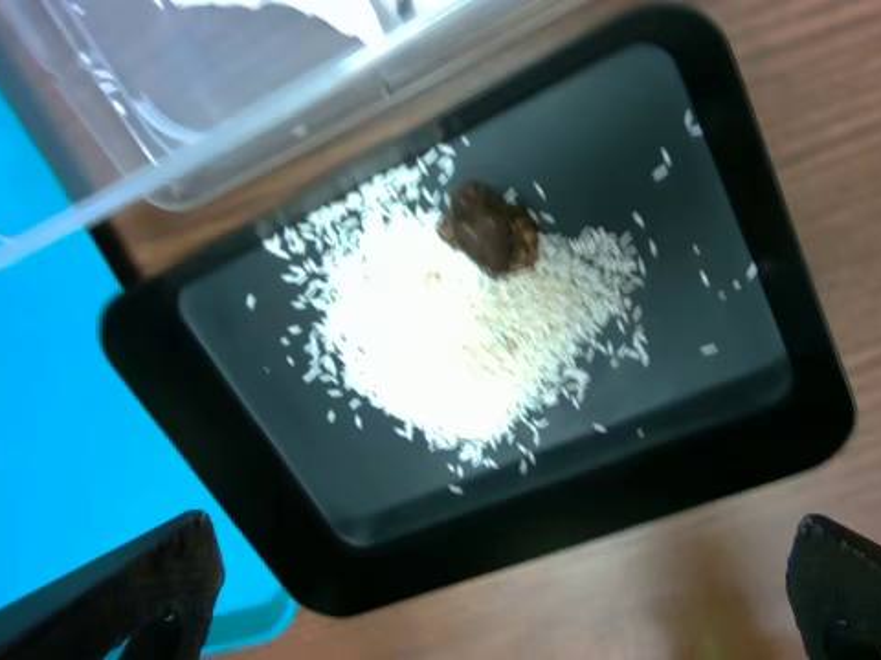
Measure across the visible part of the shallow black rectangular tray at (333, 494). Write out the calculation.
True size ≈ 19.5 cm
Edges: (396, 139), (542, 552)
Apparent size = √((542 − 396)² + (552 − 139)²) = 438 px
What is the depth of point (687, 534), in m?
0.305
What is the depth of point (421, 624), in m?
0.349
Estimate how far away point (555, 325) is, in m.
0.266
